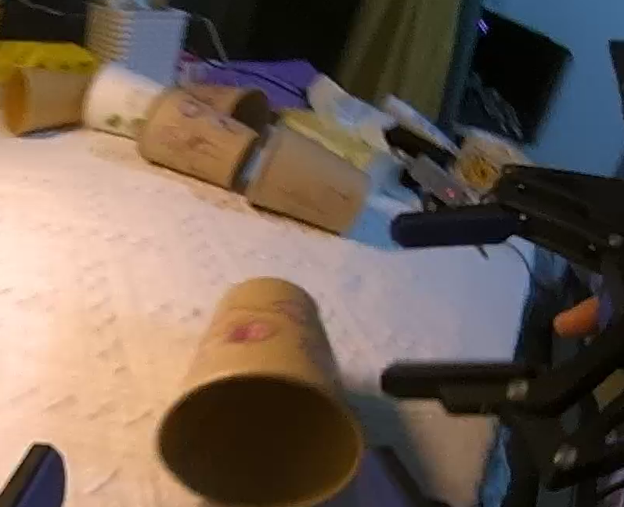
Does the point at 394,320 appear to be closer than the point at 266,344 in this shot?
No

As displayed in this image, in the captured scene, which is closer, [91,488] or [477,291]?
[91,488]

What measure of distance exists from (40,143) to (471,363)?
0.403 m

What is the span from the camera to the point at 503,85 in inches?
69.92

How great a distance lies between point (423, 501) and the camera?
9.0cm

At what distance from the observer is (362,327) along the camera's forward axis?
0.993ft

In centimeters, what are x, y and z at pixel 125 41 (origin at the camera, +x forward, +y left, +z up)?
(50.2, 20.4, 26.0)

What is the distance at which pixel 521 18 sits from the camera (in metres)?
1.789

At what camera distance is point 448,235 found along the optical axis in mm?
217

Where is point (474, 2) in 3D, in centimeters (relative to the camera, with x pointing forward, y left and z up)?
(113.6, -47.1, 68.8)

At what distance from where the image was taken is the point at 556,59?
1.678m

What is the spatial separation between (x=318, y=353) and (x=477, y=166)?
48.3cm

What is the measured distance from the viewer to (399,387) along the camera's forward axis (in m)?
0.165

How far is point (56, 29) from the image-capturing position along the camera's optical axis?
0.522 metres

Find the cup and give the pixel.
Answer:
(262, 400)

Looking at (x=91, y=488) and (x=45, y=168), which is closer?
(x=91, y=488)

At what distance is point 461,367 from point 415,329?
6.63 inches

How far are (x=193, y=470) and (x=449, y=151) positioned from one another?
0.571 meters
